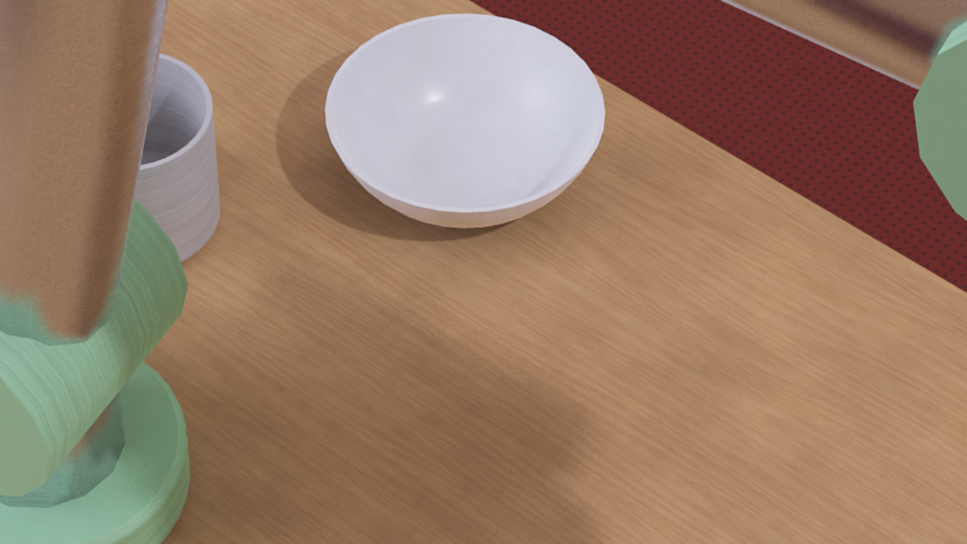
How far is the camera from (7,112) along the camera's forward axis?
1223mm

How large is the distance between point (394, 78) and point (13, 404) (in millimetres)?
393

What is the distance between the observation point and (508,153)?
1.65 m

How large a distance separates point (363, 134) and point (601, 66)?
3.802 ft

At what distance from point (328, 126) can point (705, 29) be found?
125.5 cm

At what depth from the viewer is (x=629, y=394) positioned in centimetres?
154.5

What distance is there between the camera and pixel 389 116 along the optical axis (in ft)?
5.44

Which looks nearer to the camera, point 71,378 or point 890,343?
point 71,378

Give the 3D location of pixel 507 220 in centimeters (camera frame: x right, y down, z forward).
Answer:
(1.3, -2.7, 158.5)

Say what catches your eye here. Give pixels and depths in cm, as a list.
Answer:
- bowl (464, 119): 166.9 cm

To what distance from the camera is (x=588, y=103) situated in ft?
5.35

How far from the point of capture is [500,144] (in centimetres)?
165.7

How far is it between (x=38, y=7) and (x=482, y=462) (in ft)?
1.43

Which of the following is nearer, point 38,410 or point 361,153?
point 38,410

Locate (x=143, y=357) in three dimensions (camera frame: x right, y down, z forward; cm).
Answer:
(-16.1, 4.1, 142.3)

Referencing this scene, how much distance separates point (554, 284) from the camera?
1.59 metres

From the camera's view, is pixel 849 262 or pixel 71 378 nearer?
pixel 71 378

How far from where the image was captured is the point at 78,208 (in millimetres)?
1274
